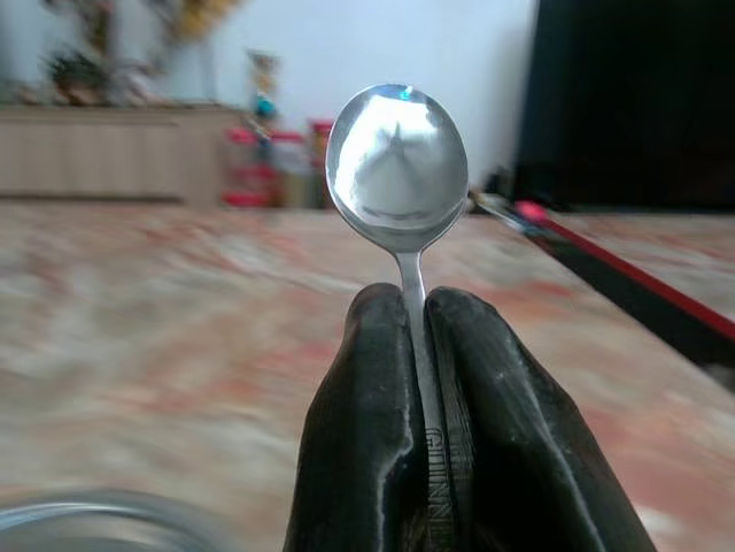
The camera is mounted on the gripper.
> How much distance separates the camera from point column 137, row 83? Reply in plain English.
Close to 116.1 cm.
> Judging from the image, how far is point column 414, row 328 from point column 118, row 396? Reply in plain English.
I'd say 29.0 cm.
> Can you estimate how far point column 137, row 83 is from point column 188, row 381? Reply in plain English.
Close to 110.3 cm.
